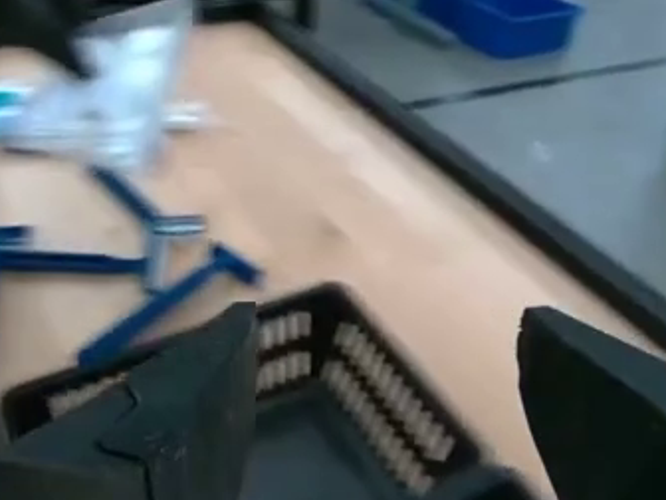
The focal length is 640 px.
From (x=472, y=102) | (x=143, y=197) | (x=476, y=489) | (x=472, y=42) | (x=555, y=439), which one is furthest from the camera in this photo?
(x=472, y=42)

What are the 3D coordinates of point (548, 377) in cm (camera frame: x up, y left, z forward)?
(-1.8, -3.1, 9.3)

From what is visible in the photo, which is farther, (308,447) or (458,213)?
(458,213)

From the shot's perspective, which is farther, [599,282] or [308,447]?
[599,282]

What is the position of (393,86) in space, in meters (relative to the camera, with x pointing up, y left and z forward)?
(0.668, -0.246, 2.584)

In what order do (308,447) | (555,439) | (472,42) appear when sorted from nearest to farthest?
(555,439)
(308,447)
(472,42)

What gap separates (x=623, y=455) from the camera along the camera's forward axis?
75mm

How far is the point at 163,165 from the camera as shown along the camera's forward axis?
0.46m

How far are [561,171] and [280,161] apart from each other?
6.265ft

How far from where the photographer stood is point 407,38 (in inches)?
118.59

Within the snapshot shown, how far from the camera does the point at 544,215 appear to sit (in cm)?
43.8

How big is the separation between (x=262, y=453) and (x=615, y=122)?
8.535 feet

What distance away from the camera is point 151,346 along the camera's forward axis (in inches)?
10.50

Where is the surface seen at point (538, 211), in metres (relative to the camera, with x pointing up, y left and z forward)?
(0.027, -0.141, 0.441)

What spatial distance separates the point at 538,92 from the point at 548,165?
604 millimetres

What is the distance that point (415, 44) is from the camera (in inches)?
116.32

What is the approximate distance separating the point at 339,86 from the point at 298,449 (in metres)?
0.38

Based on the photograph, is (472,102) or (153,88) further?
(472,102)

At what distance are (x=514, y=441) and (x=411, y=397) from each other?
0.250ft

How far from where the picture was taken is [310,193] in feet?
1.50

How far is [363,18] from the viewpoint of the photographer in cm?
313.5

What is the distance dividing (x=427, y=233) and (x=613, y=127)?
2.35m

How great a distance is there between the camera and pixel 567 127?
2.45 meters
